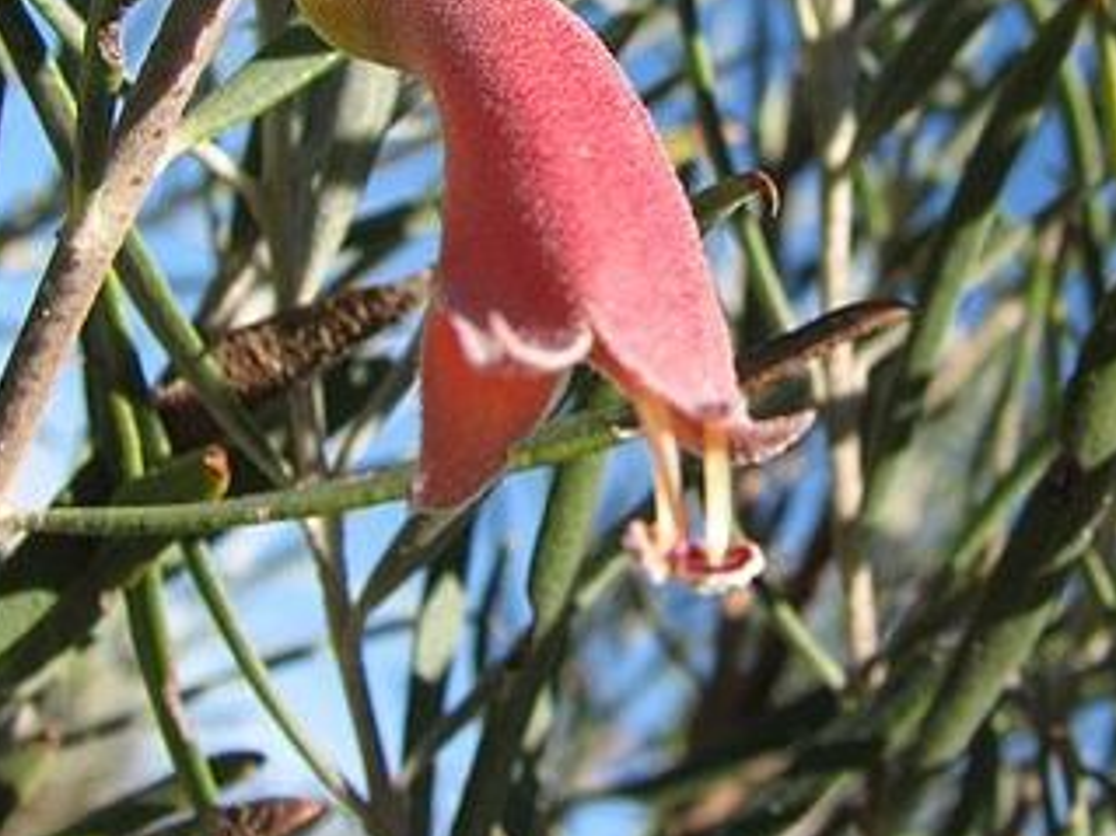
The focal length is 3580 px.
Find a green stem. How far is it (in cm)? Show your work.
Pixel: (295, 501)
Edges: (1, 529), (610, 438)
Apparent span = sqrt((610 - 1)**2 + (529 - 438)**2) = 616 px
True span ~ 2.4 cm
Depth = focal length * true span / apparent span = 3580 * 2.4 / 616 = 13.9 cm
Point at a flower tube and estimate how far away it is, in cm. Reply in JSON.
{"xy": [547, 232], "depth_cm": 11.8}
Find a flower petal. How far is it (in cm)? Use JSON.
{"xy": [470, 414], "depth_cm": 11.8}
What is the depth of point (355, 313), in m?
0.155
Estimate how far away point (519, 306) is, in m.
0.118
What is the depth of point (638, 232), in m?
0.119
